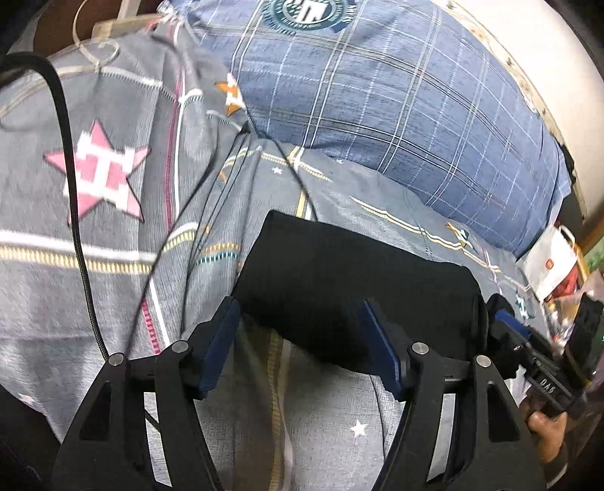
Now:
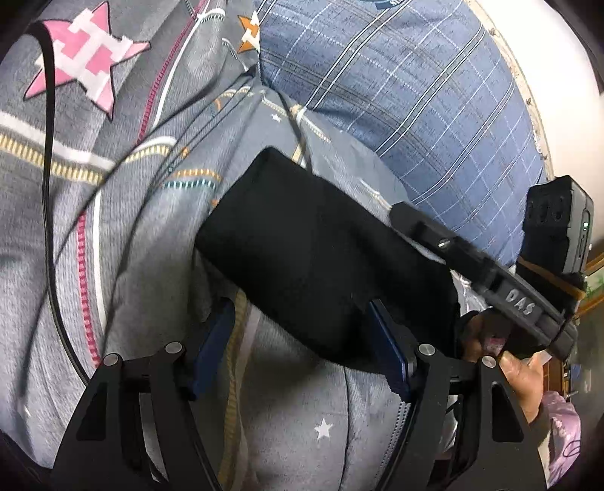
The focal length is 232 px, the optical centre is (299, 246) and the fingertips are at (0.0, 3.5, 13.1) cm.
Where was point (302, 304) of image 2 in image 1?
[320, 331]
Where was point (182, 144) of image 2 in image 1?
[203, 224]
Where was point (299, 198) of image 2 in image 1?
[304, 248]
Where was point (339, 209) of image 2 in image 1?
[343, 244]
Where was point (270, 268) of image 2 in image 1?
[290, 310]
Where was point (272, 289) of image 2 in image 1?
[294, 322]
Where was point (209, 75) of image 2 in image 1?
[207, 154]
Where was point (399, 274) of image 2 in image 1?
[417, 284]
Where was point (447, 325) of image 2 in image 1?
[473, 324]
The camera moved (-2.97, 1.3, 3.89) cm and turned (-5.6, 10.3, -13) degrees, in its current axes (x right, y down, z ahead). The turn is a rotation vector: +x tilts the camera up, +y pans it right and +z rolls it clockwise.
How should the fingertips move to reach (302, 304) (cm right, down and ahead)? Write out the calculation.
Same point in image 1: (320, 331)
Lens distortion: small
Without the rotation = (320, 331) rotated by (5.6, -10.3, 13) degrees = (262, 305)
Shift in x = 262 - 302 = -40 px
Pixels from centre = 262 - 299 = -37 px
Depth = (focal length * move right - pixels from centre * move ahead) / shift = (232 * (-2.97) - (-37) * 3.89) / (-40) = (-689.04 - (-143.93)) / (-40) = -545.11 / (-40) = 13.6 cm
Right of the camera = (x - centre x) * depth / focal length = (302 - 299) * 13.6 / 232 = 0.2 cm
Down from the camera = (y - centre y) * depth / focal length = (304 - 246) * 13.6 / 232 = 3.4 cm
Offset = (right, down, depth) - fingertips = (0.2, 3.4, 13.6) - (0.0, 3.5, 13.1) = (0.2, -0.1, 0.5) cm
Between the fingers? maybe
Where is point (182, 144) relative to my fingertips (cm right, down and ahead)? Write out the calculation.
Same point in image 1: (203, 224)
Lens distortion: too large to triangulate
Estimated depth: about 15.0 cm
Right of the camera: about -9.1 cm
Down from the camera: about -7.8 cm
Offset = (right, down, depth) - fingertips = (-9.1, -7.8, 15.0) - (0.0, 3.5, 13.1) = (-9.1, -11.3, 1.9) cm
Between the fingers? no
